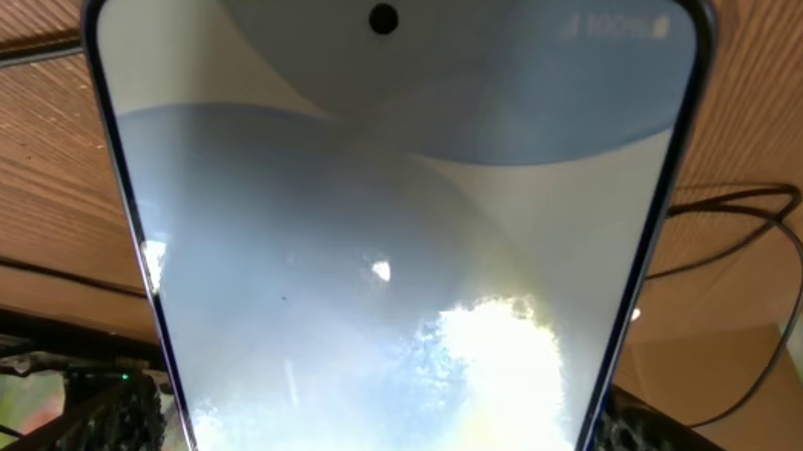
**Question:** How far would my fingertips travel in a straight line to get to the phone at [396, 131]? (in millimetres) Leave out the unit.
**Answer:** 56

